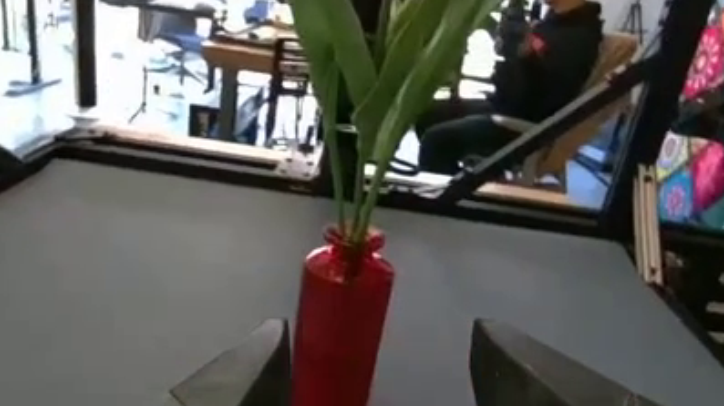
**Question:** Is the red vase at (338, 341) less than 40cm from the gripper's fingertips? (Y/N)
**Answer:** Y

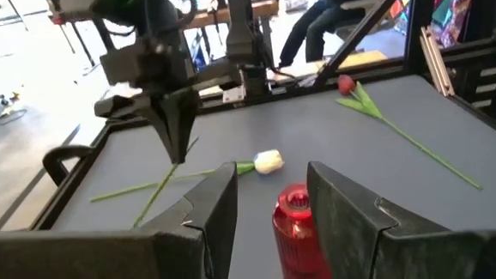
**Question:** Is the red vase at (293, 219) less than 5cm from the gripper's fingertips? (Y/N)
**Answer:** N

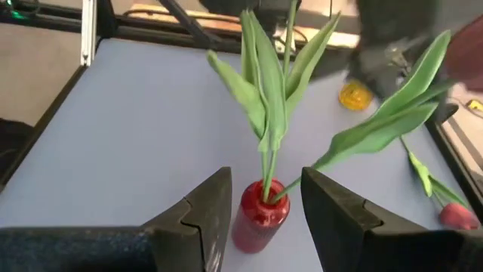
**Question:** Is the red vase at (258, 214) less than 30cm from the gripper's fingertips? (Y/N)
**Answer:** Y

